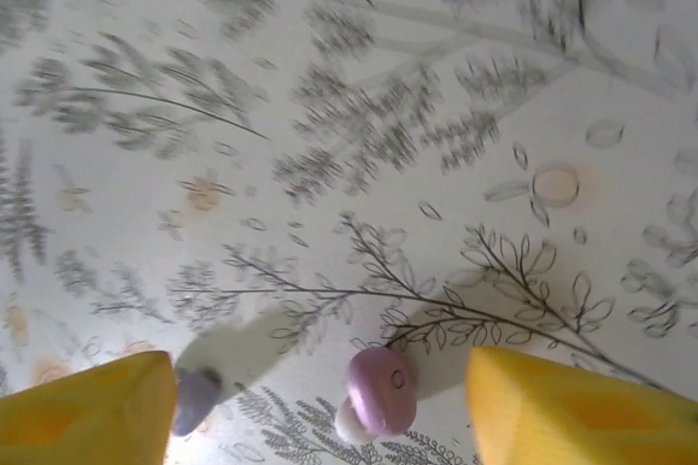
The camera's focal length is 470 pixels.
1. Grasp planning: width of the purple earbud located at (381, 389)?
It measures about 0.7 inches.
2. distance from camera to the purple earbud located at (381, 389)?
Roughly 4.4 inches.
